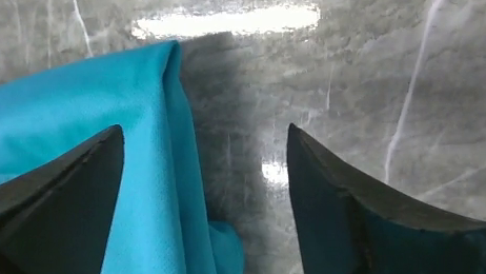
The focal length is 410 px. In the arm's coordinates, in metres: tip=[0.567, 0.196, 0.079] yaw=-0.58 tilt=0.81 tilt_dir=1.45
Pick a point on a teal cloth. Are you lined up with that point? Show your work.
Teal cloth: at (173, 268)
Going straight down, the gripper lands at: (259, 104)
Offset right in the image ≈ -0.015 m
Offset up in the image ≈ -0.058 m
Image right, in the arm's axes = (cos(yaw), sin(yaw)) = (cos(-0.58), sin(-0.58)) = (0.836, -0.548)
Image up, in the arm's axes = (-sin(yaw), cos(yaw)) = (0.548, 0.836)
Move = offset right × image right + offset up × image up = -0.015 × (0.836, -0.548) + (-0.058) × (0.548, 0.836) = (-0.044, -0.040) m
Goal = tip + move = (0.567, 0.196) + (-0.044, -0.040) = (0.523, 0.156) m
Length of the move = √((-0.044)² + (-0.040)²) = 0.059 m
Lined up (within 0.02 m)? 0.059 ≥ 0.02, so no
